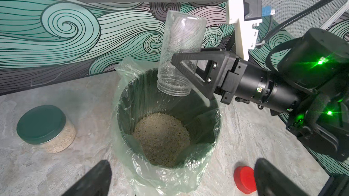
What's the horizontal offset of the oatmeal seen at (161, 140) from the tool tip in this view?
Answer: That's 0.061 meters to the left.
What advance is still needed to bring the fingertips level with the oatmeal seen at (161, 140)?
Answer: The oatmeal seen at (161, 140): 0.250 meters.
